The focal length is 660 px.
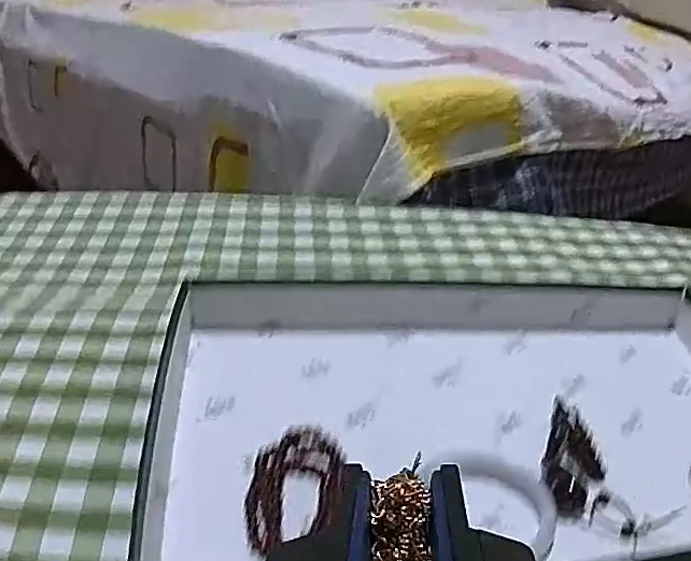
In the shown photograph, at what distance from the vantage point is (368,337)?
401 mm

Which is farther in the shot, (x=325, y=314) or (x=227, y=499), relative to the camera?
(x=325, y=314)

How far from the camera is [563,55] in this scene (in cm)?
107.8

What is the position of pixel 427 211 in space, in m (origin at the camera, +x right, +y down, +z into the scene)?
(0.077, -0.066, 0.620)

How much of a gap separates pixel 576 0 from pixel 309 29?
1232mm

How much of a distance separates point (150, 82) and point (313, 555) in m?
0.916

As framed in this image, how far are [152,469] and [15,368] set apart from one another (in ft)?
0.480

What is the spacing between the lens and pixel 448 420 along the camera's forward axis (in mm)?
340

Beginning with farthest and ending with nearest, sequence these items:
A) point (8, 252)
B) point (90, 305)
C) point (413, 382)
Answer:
point (8, 252) > point (90, 305) > point (413, 382)

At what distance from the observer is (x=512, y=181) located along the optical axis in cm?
76.9

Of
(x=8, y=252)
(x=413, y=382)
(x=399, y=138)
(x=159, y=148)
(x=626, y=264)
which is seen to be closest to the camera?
(x=413, y=382)

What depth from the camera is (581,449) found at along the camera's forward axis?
312 mm

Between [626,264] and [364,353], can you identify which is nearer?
[364,353]

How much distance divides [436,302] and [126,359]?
189 mm

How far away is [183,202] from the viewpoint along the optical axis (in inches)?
23.70

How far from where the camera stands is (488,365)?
0.384 m

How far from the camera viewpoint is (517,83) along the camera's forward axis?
0.761 meters

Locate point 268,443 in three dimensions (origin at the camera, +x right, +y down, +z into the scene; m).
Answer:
(-0.038, 0.079, 0.317)

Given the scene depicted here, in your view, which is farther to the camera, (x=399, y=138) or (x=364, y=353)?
(x=399, y=138)

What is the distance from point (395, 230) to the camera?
0.577 metres

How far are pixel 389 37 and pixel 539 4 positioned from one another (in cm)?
106.0

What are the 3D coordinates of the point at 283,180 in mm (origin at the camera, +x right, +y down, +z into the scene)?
(-69, -112, 730)

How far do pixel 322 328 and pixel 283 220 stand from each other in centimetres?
19.9
